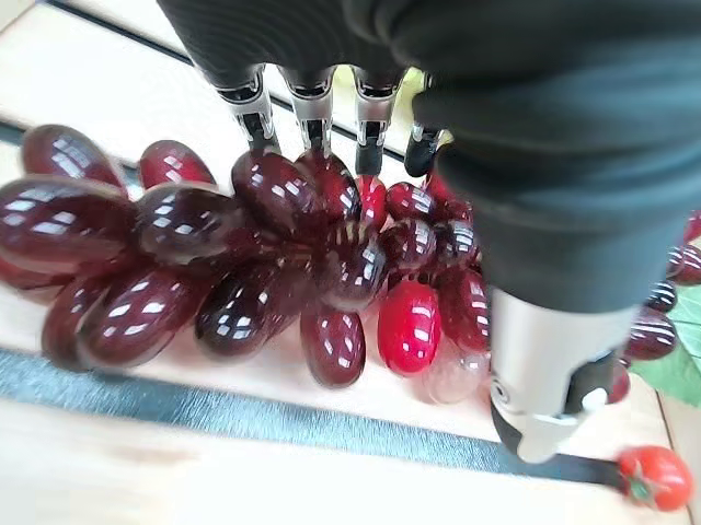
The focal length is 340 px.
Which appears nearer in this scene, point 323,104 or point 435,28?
point 435,28

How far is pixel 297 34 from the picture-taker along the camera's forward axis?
0.069 m

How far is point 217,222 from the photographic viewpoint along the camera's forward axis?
103 mm

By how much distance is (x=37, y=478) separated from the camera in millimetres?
109

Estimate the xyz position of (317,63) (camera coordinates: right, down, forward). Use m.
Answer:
(-0.009, -0.049, 0.078)

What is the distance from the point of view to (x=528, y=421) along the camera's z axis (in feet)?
0.287

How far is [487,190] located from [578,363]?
0.043m

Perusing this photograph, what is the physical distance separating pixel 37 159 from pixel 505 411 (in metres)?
0.158

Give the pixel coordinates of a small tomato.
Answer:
(655,476)

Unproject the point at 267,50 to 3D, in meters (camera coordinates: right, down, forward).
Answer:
(-0.019, -0.050, 0.075)

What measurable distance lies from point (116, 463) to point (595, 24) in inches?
6.53

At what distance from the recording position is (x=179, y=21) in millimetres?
69

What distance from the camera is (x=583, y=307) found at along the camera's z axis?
6.1 cm

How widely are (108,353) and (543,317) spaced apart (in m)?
0.115

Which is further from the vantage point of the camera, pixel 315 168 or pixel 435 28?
pixel 315 168

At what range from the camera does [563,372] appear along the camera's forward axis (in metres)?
0.073

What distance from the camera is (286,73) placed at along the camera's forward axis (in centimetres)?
11.1
